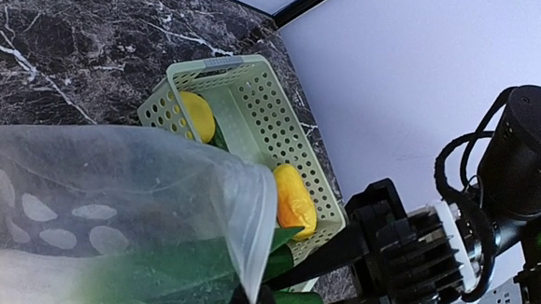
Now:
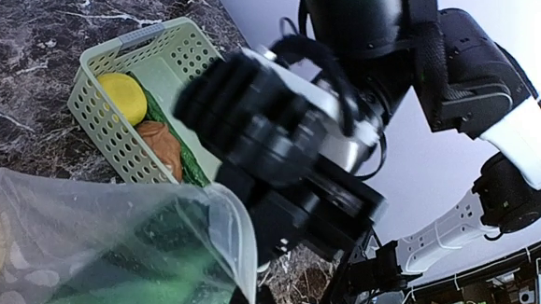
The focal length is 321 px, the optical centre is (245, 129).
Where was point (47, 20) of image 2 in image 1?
[130, 25]
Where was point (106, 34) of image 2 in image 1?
[181, 54]
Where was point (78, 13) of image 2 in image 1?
[159, 27]
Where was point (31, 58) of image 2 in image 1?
[110, 57]
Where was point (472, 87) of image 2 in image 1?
moved
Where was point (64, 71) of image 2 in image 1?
[139, 78]
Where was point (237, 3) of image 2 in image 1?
[300, 52]
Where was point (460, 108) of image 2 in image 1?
moved
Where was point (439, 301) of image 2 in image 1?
out of view
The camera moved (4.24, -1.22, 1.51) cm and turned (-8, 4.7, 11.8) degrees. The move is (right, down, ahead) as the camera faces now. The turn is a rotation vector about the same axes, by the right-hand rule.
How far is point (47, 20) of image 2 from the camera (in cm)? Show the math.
Match in image 1: (130, 25)
Lens distortion: too large to triangulate
Depth ≈ 35.3 cm
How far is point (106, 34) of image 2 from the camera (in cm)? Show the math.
Match in image 1: (181, 54)
Lens distortion: too large to triangulate
Depth ≈ 42.0 cm
